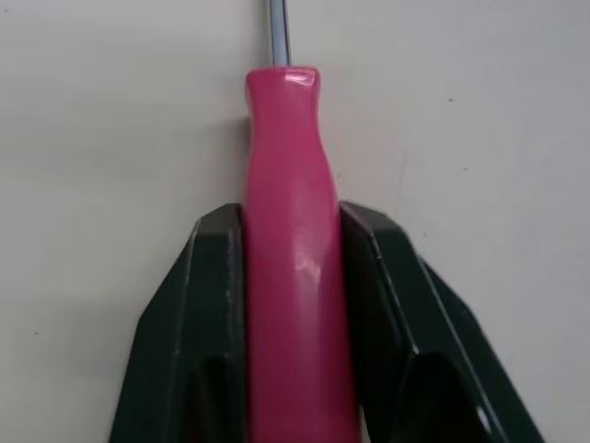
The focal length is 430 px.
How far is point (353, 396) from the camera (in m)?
0.072
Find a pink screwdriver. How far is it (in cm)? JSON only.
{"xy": [304, 408], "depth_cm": 6.8}
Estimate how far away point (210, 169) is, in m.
0.112
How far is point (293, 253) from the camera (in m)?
0.078
